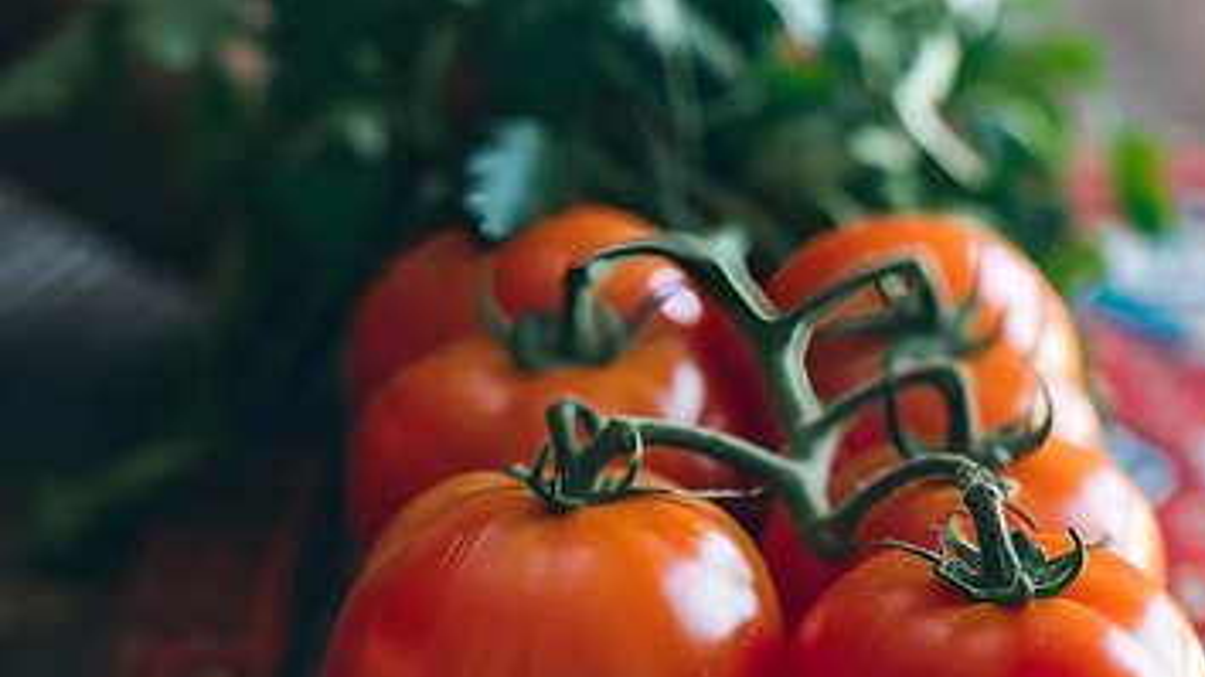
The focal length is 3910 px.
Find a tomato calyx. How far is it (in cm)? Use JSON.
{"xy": [995, 552], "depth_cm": 59.7}
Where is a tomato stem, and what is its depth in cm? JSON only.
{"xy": [811, 420], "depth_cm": 63.4}
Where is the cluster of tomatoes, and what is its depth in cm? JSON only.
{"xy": [719, 637], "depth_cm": 60.6}
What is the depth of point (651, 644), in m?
0.597
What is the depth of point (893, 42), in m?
0.841
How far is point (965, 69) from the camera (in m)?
0.868
